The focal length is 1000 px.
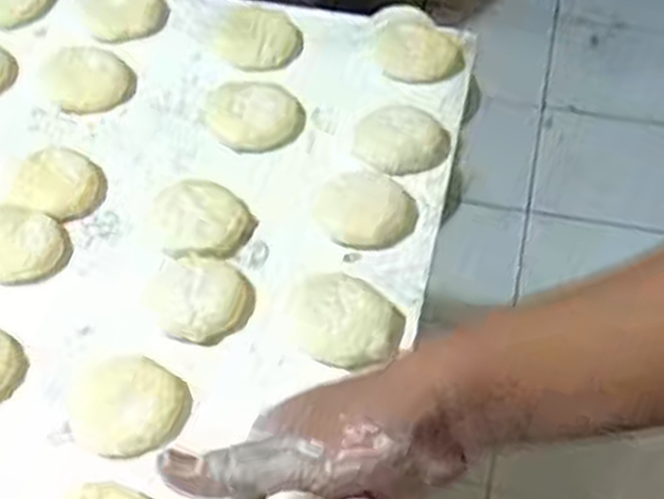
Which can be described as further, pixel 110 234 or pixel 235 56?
pixel 235 56

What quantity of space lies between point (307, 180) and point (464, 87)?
18.8cm

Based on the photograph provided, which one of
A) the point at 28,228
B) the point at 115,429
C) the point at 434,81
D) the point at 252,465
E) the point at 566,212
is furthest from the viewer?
the point at 566,212

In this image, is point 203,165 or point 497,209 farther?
point 497,209

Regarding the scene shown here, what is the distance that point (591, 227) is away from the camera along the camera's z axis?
2043 millimetres

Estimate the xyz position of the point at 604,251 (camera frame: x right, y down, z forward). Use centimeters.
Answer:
(55.6, 0.5, 205.5)

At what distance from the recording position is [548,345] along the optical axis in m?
0.423

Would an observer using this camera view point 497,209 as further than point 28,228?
Yes

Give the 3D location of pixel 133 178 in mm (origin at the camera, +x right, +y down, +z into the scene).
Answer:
(-158, -57, 794)

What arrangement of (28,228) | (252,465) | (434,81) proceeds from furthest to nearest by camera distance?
(434,81) → (28,228) → (252,465)

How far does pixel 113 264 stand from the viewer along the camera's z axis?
2.385 ft

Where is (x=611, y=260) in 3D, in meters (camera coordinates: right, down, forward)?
(0.570, 0.023, 2.053)

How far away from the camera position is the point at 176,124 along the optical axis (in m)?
0.834

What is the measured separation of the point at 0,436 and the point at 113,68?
0.358 metres

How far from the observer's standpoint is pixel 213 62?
34.33 inches

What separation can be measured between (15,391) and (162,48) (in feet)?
1.187

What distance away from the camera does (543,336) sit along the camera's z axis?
422mm

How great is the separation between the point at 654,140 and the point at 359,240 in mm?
1683

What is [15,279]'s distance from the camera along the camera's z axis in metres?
0.722

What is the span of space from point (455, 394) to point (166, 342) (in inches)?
12.18

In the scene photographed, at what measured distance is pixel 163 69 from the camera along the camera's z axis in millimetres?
874

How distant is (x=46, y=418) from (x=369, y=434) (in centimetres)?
31.9

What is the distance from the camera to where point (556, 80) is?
2.260 m
